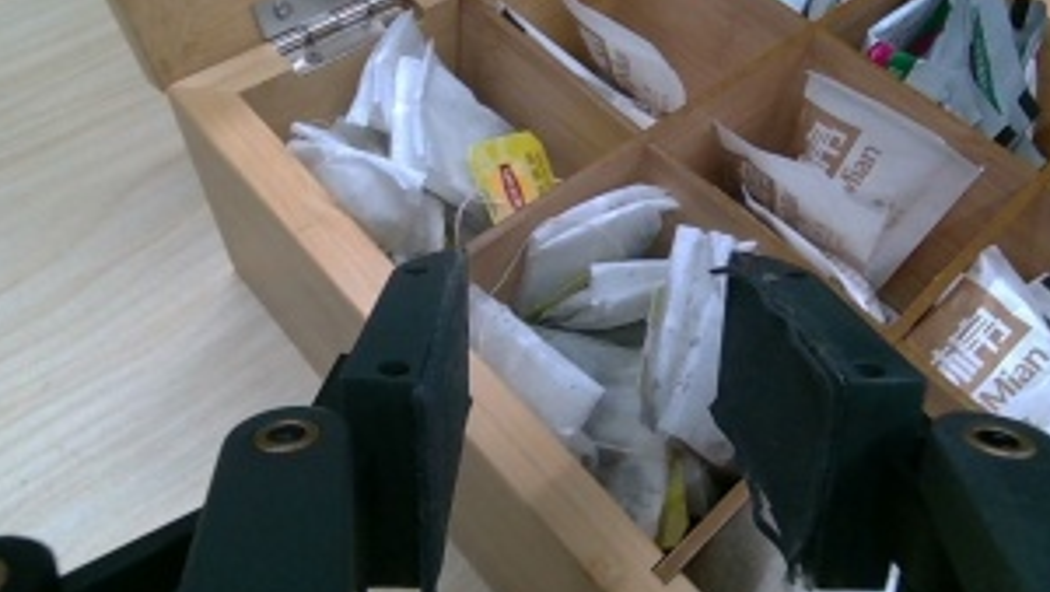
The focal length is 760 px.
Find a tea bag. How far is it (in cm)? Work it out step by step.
Position in the image: (603, 232)
Endpoints: (522, 280), (666, 192)
Apparent size = sqrt((666 - 522)^2 + (280 - 192)^2) = 169 px
Physical size ≈ 4.0 cm
Distance from the camera = focal length * physical size / apparent size = 760 * 4.0 / 169 = 18.0 cm
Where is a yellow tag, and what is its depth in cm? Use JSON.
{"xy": [505, 159], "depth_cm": 18.8}
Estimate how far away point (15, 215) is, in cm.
24.3
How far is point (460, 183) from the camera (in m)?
0.178
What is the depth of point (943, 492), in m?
0.068
